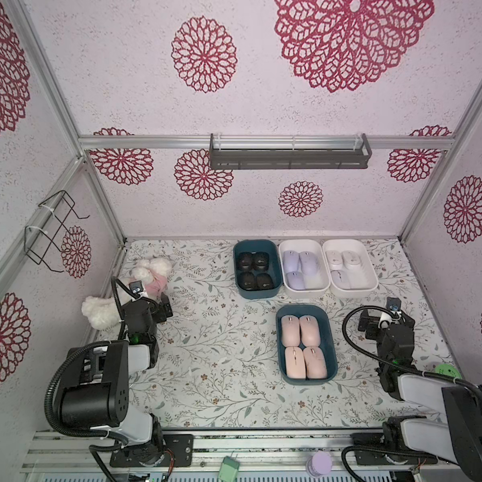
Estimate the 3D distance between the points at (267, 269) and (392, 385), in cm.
58.4
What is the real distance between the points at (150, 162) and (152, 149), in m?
0.050
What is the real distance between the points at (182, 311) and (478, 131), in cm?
107.5
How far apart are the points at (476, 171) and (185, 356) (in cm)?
104.5
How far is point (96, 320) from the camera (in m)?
0.869
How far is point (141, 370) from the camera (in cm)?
65.8
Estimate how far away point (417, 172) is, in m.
1.058
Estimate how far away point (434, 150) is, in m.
0.994
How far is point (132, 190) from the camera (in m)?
1.103
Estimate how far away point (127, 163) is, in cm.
101.5
